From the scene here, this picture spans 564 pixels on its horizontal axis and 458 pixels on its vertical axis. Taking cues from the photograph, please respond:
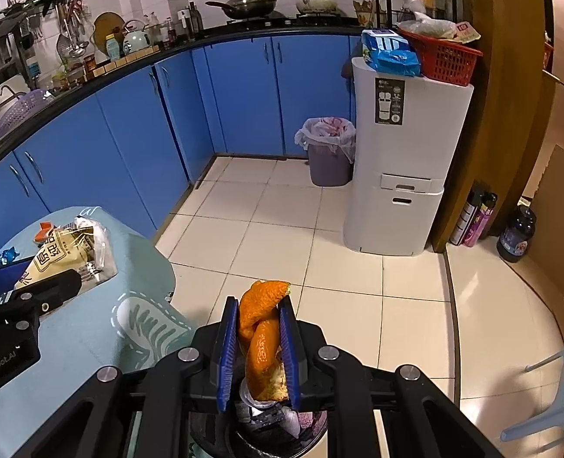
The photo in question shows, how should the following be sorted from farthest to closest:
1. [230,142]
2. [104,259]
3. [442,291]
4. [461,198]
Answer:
[230,142]
[442,291]
[461,198]
[104,259]

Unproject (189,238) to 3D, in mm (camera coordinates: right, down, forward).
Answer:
(-422, 43, 1175)

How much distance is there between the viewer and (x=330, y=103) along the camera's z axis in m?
1.267

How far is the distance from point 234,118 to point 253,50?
1.430ft

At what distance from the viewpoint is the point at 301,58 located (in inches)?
43.93

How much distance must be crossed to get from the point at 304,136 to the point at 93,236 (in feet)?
3.908

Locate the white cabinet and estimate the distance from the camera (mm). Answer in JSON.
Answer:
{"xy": [390, 99], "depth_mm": 607}

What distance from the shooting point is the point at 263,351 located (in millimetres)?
95

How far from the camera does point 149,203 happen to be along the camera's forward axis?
108.9 centimetres

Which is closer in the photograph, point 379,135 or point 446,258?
point 379,135

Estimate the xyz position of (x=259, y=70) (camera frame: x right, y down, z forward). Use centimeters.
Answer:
(-9.8, -81.8, 120.4)

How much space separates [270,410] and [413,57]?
87.1 cm

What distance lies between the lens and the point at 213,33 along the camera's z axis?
1.458 metres

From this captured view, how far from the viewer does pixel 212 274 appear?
102.5 centimetres

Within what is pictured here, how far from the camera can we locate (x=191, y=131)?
1.327m

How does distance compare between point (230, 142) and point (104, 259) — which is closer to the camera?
point (104, 259)

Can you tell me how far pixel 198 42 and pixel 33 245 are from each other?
51.03 inches

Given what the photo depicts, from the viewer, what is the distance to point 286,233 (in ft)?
3.791
